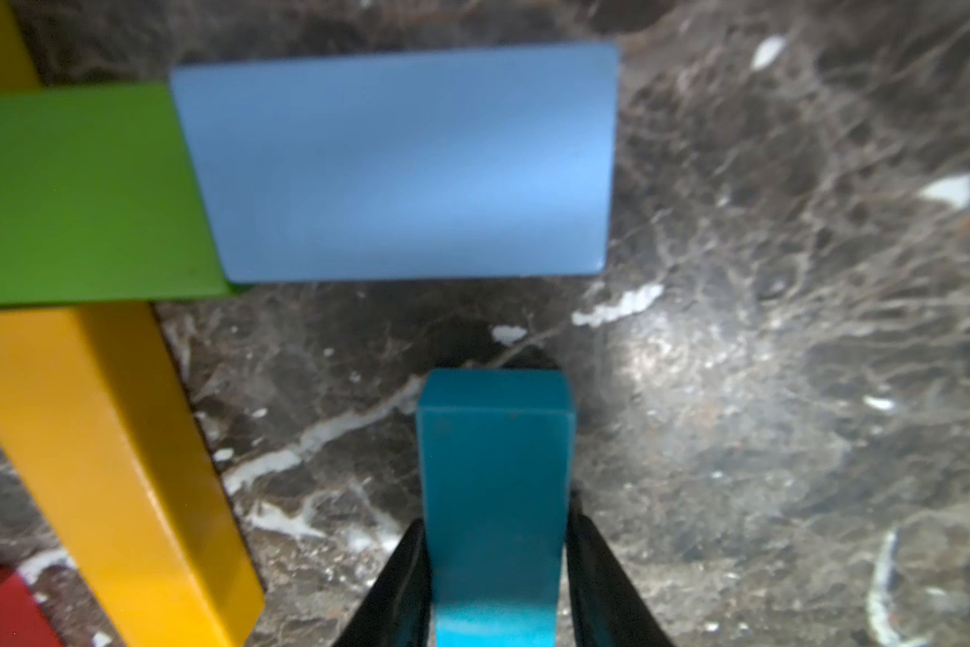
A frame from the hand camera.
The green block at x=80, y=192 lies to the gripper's left.
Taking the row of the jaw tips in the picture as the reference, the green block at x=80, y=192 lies above it.
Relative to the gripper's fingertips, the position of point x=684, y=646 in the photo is lower.
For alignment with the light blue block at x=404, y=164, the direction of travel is left.
